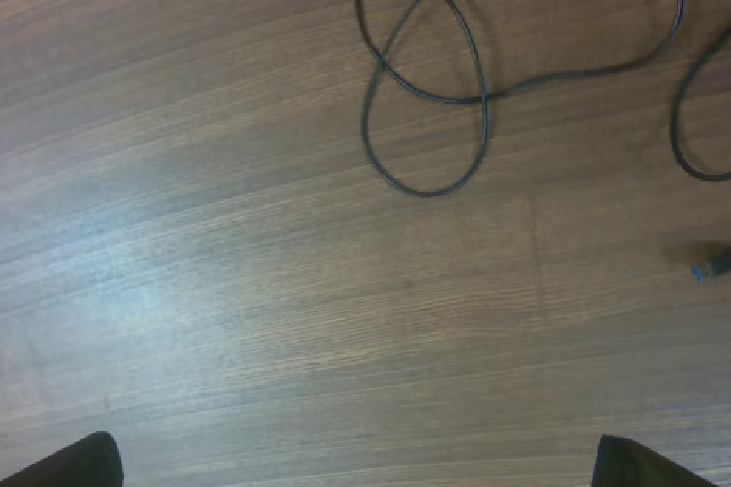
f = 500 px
Q: From the wrist camera view, how far is the small plug near x=728, y=260 from the fingertips?
A: 21.3 inches
B: 31.5 inches
C: 46.7 inches
D: 14.4 inches
A: D
